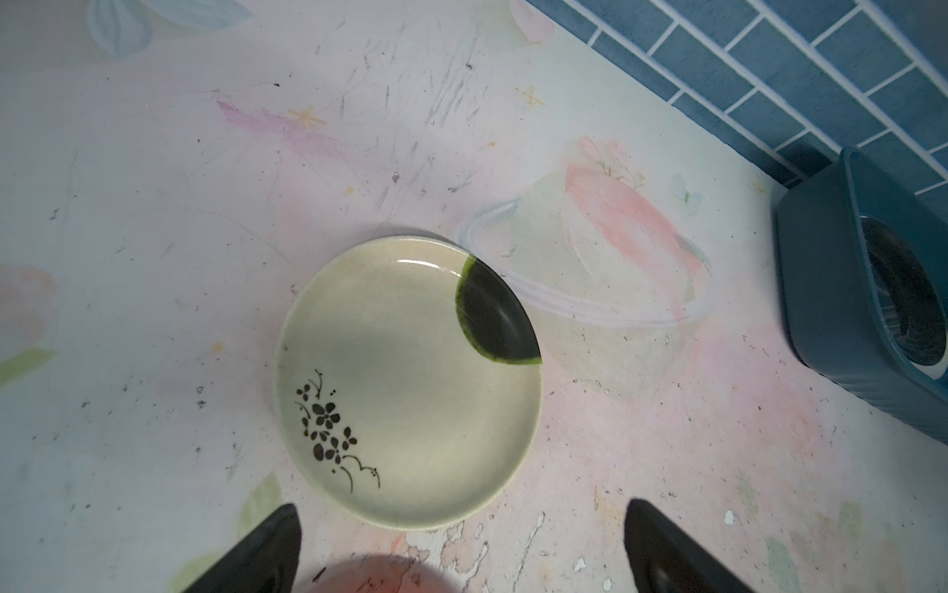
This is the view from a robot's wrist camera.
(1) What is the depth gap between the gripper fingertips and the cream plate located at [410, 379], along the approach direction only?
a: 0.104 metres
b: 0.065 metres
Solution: a: 0.104 metres
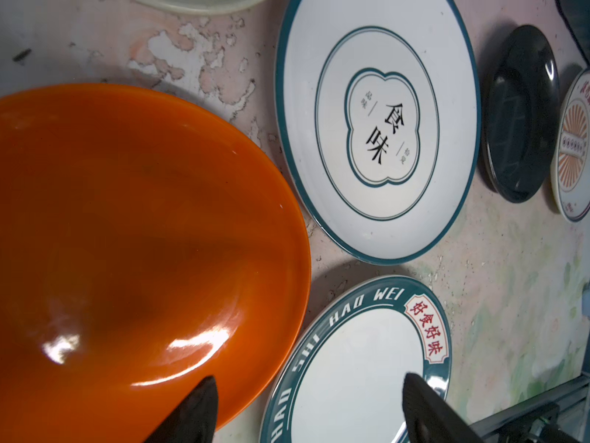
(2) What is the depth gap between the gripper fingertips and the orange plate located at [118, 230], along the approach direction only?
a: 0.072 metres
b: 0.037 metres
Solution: b: 0.037 metres
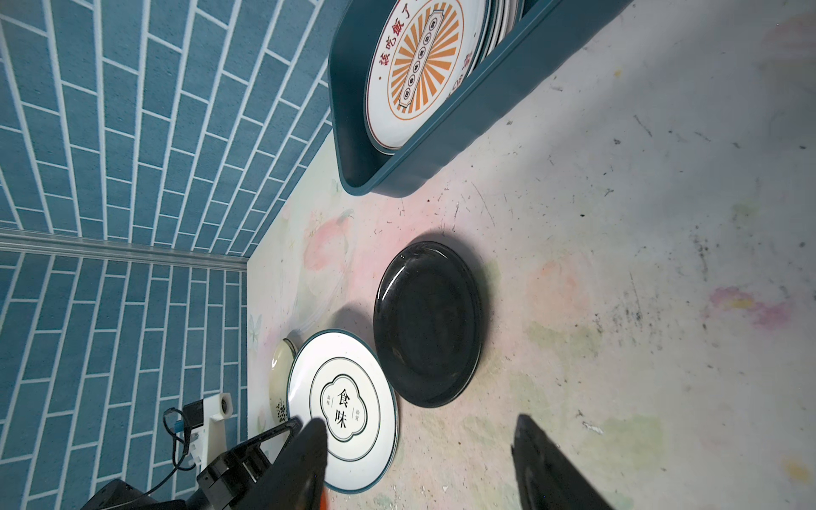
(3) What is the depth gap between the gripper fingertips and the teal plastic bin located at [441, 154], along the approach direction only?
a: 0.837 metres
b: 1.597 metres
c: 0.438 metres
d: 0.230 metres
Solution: d: 0.230 metres
